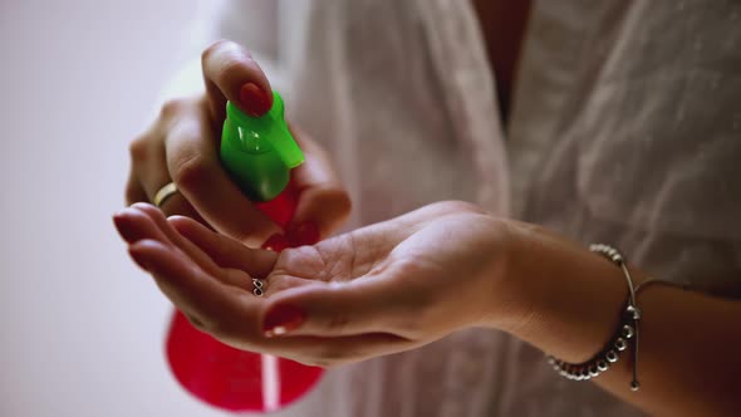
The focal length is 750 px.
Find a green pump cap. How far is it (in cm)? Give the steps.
Position in the image: (259, 151)
Edge pixels: (251, 116), (269, 200)
Apparent span = √((269 − 251)² + (200 − 116)²) = 86 px
Physical span ≈ 3.5 cm
Depth = focal length × physical span ÷ apparent span = 750 × 3.5 ÷ 86 = 30.5 cm
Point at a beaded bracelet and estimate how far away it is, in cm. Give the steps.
Position in the image: (617, 341)
Edge pixels: (595, 377), (624, 259)
Apparent span = √((624 − 595)² + (377 − 259)²) = 122 px
Physical span ≈ 5.6 cm
Depth = focal length × physical span ÷ apparent span = 750 × 5.6 ÷ 122 = 34.4 cm
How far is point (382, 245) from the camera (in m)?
0.315
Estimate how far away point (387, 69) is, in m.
0.473
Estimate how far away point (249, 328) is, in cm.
25.4
